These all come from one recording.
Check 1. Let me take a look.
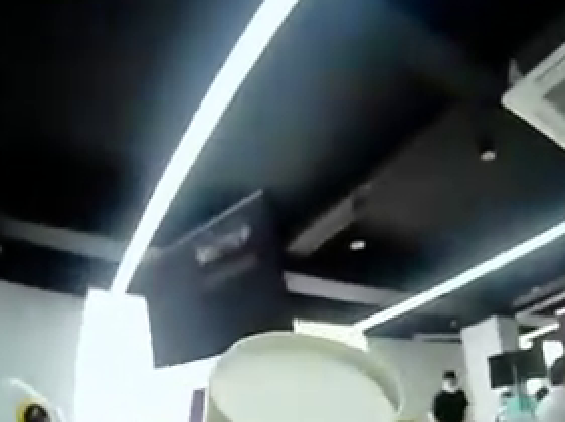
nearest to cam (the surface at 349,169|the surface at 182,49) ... the surface at 182,49
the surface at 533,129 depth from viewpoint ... 2.9m
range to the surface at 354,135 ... 3.1m
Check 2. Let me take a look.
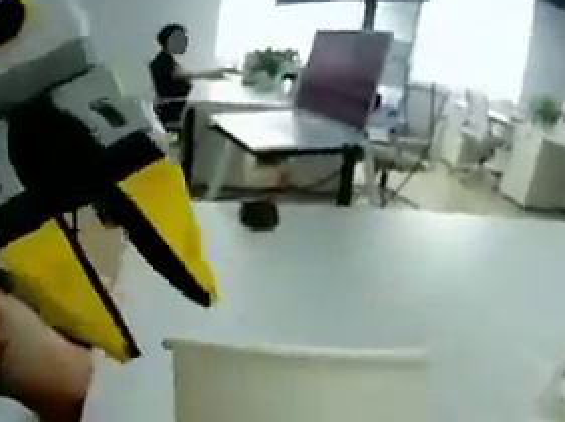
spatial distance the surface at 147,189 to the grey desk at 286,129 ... 0.9m
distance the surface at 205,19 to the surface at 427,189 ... 3.2m
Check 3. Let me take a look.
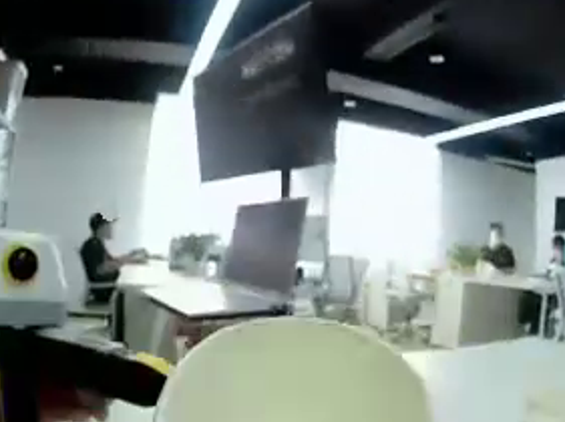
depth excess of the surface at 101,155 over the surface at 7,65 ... 1.9m
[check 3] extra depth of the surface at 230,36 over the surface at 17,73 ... 1.2m
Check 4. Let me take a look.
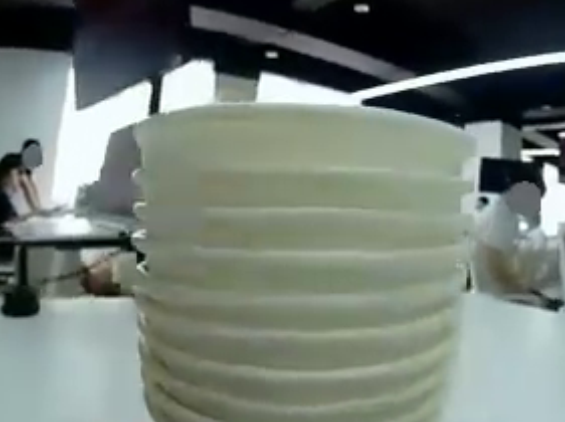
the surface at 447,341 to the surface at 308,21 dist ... 4.9m
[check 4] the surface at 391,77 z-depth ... 5.5m
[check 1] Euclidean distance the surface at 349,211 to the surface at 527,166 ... 1.7m
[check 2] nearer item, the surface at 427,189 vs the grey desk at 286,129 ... the grey desk at 286,129
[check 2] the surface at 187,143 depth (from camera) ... 3.1m
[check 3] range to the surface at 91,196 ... 4.8m
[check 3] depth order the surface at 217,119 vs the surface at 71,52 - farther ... the surface at 71,52
